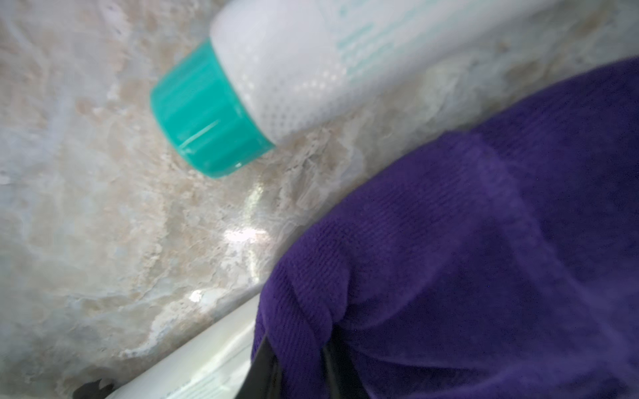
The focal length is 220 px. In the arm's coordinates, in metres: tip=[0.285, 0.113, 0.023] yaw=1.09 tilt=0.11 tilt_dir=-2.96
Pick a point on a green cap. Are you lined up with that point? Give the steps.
Green cap: at (207, 125)
Where the gripper would land: (312, 300)
Error right in the picture ≈ -0.023 m
Error up in the picture ≈ 0.078 m
Picture right, in the arm's axes = (cos(yaw), sin(yaw)) = (cos(1.09), sin(1.09)) = (0.462, 0.887)
Picture up, in the arm's axes = (-sin(yaw), cos(yaw)) = (-0.887, 0.462)
Move = error right × picture right + error up × picture up = -0.023 × (0.462, 0.887) + 0.078 × (-0.887, 0.462) = (-0.080, 0.016) m
New position = tip + move = (0.285, 0.113) + (-0.080, 0.016) = (0.205, 0.129) m
Distance to move = √((-0.080)² + 0.016²) = 0.082 m
Lined up (within 0.02 m)? 0.082 ≥ 0.02, so no
